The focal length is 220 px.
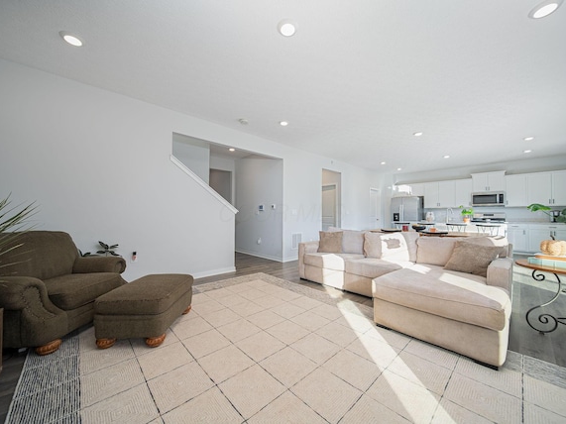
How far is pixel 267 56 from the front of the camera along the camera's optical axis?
7.46 ft

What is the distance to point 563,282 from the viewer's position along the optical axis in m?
3.67

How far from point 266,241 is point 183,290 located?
3.43 m

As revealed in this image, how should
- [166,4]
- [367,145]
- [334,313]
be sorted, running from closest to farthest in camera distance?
[166,4] < [334,313] < [367,145]

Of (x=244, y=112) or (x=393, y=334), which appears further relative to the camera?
(x=244, y=112)

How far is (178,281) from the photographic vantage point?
2.17 meters

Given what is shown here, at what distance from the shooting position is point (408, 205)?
26.4ft

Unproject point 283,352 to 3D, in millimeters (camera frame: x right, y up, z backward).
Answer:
(-1, -1113, -1772)

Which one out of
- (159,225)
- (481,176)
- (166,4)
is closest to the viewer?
(166,4)

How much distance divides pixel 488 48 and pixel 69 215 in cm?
485

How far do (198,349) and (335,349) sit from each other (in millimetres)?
1109

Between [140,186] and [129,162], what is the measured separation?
352 mm

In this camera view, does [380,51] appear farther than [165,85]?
No

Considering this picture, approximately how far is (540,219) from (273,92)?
26.0 ft

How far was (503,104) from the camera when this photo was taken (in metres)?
3.17

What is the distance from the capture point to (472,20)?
181cm

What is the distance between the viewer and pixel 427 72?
2495 millimetres

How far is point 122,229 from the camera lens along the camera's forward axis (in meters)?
3.08

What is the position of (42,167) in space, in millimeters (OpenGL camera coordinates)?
(-2801, 512, -2575)

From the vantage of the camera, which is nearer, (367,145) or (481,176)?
(367,145)

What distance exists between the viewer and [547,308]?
2630 millimetres

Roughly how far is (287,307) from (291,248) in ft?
9.22

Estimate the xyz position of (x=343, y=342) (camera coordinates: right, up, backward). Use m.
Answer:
(0.52, -1.12, -1.92)
